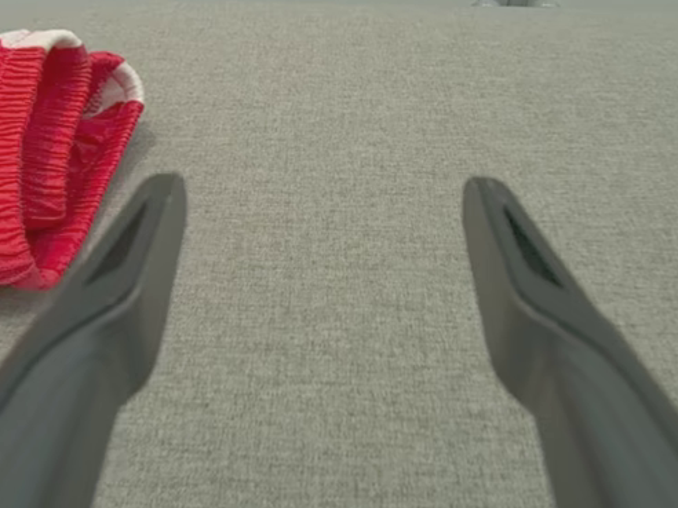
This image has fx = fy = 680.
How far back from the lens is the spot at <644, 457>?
3 inches
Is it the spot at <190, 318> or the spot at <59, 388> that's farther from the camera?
the spot at <190, 318>
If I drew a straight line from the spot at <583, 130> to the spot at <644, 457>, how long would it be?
10 inches
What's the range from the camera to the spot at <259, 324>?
9 inches
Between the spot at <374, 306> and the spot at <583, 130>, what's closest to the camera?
the spot at <374, 306>
